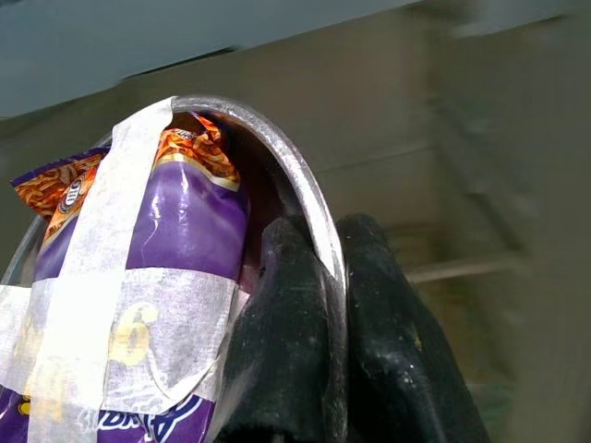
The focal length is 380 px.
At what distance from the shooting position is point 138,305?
0.098m

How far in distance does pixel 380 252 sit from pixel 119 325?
0.072 metres

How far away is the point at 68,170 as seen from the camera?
0.462ft

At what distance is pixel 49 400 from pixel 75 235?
0.048 metres

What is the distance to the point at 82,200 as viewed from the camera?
0.416 ft

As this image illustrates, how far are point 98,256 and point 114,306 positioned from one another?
19 mm

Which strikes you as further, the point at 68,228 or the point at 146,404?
the point at 68,228

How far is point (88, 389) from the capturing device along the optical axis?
9.5 centimetres

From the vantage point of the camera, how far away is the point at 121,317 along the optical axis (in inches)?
3.87

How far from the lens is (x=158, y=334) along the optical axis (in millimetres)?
94

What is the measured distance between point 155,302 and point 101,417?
1.20 inches

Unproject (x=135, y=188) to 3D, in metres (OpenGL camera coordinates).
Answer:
(-0.049, 0.009, -0.112)

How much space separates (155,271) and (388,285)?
0.064 m

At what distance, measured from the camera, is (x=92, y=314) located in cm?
10.3

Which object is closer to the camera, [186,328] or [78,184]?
[186,328]

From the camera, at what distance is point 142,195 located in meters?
0.110

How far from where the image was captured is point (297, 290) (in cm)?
6.3

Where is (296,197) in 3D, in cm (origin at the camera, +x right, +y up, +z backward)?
(0.0, 0.5, -10.3)

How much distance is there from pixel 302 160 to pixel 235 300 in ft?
0.145

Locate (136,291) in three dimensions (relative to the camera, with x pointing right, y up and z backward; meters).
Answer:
(-0.043, -0.020, -0.099)
